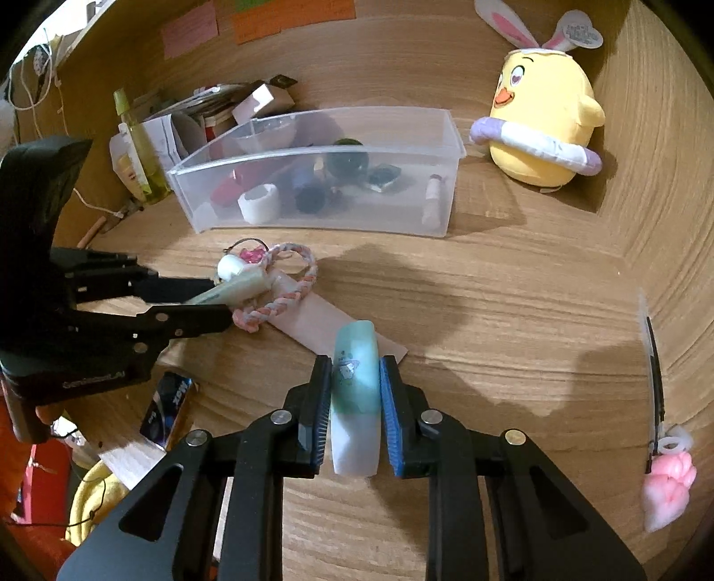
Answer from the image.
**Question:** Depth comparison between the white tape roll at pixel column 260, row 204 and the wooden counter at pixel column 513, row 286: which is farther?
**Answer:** The white tape roll.

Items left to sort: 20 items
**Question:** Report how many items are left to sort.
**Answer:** 20 items

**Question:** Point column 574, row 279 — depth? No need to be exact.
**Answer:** 167 millimetres.

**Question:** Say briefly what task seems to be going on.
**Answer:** Picking up small items from a table

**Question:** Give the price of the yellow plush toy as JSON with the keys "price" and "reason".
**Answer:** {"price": null, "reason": "The photo doesn't show what the toy cost, so I can't tell."}

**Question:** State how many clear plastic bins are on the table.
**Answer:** One bin

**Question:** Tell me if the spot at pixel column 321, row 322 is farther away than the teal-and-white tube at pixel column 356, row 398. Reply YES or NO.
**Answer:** YES.

